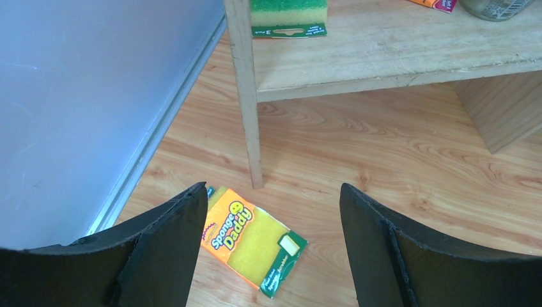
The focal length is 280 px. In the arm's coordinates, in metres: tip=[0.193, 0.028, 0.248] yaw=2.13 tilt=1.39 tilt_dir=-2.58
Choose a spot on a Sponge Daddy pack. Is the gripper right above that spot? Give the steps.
Sponge Daddy pack: at (252, 240)
Spot straight below the gripper: (273, 249)
Error right in the picture ≈ -0.023 m
Error up in the picture ≈ 0.010 m
Picture right, in the arm's axes = (cos(yaw), sin(yaw)) = (cos(2.13), sin(2.13)) = (-0.531, 0.848)
Picture up, in the arm's axes = (-sin(yaw), cos(yaw)) = (-0.848, -0.531)
Move = error right · picture right + error up · picture up = -0.023 · (-0.531, 0.848) + 0.010 · (-0.848, -0.531) = (0.004, -0.025) m
Goal = tip + move = (0.193, 0.028) + (0.004, -0.025) = (0.197, 0.003) m
Length of the move = √(0.004² + (-0.025)²) = 0.025 m
Lined up (within 0.02 m)? 0.025 ≥ 0.02, so no
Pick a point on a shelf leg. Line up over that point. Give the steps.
Shelf leg: at (252, 128)
Spot straight below the gripper: (273, 249)
Error right in the picture ≈ -0.021 m
Error up in the picture ≈ 0.093 m
Picture right, in the arm's axes = (cos(yaw), sin(yaw)) = (cos(2.13), sin(2.13)) = (-0.531, 0.848)
Picture up, in the arm's axes = (-sin(yaw), cos(yaw)) = (-0.848, -0.531)
Move = error right · picture right + error up · picture up = -0.021 · (-0.531, 0.848) + 0.093 · (-0.848, -0.531) = (-0.068, -0.067) m
Goal = tip + move = (0.193, 0.028) + (-0.068, -0.067) = (0.125, -0.039) m
Length of the move = √((-0.068)² + (-0.067)²) = 0.095 m
Lined up before the move (within 0.02 m)? 0.095 ≥ 0.02, so no
